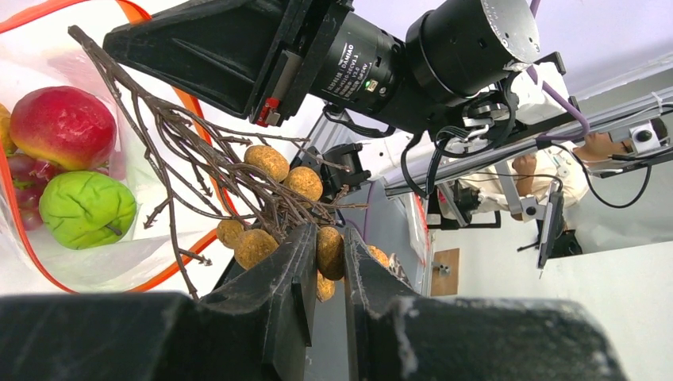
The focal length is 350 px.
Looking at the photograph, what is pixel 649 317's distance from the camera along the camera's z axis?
81.24 inches

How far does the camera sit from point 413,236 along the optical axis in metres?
1.004

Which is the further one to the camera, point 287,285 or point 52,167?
point 52,167

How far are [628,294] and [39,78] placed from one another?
2.926m

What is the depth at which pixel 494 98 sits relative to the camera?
10.42 inches

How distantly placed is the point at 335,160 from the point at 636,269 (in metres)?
2.612

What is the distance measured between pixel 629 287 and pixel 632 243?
14.50 inches

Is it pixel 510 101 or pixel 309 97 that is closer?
pixel 510 101

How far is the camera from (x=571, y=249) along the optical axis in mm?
2580

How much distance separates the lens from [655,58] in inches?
26.53

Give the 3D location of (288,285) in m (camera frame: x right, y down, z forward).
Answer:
(-0.013, 0.022, 0.084)

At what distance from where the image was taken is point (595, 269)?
7.722ft

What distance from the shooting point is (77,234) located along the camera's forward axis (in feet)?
0.889

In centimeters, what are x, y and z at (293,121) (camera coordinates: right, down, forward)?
(-9.8, -14.9, 70.4)

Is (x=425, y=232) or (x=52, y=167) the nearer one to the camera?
(x=52, y=167)

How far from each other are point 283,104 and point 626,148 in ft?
2.663

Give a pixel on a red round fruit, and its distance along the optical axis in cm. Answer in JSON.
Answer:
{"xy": [62, 128], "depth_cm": 27.7}

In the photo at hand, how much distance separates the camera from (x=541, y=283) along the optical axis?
248.7cm
